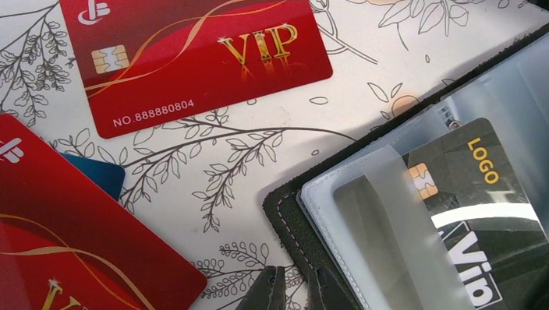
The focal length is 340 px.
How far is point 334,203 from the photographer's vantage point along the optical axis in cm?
11.2

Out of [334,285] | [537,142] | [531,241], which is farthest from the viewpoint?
[537,142]

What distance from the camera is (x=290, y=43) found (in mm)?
127

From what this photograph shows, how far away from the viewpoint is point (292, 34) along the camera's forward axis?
128 mm

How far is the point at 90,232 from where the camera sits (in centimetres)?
10.8

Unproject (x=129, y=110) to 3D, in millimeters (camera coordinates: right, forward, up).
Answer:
(-49, 117, 15)

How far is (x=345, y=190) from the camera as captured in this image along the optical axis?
11.1 cm

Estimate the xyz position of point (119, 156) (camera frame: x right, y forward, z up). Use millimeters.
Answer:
(-51, 115, -1)

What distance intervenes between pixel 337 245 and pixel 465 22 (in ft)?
0.358

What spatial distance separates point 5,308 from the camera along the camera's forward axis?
103 mm

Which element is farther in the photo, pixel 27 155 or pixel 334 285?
pixel 27 155

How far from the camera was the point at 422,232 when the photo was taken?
10.6cm

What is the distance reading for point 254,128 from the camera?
12.1cm

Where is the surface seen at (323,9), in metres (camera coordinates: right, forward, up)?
(0.019, 0.131, 0.056)

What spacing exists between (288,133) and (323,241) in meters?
0.040

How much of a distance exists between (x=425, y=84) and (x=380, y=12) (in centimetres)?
3.4

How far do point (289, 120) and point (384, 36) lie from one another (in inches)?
2.07

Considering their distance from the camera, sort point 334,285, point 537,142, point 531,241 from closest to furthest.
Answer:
1. point 334,285
2. point 531,241
3. point 537,142

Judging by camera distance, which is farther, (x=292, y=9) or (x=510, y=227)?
(x=292, y=9)

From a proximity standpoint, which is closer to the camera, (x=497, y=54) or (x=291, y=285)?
(x=291, y=285)

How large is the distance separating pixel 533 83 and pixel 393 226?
82mm

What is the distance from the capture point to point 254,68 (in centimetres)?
12.4

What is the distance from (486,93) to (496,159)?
3.5 cm
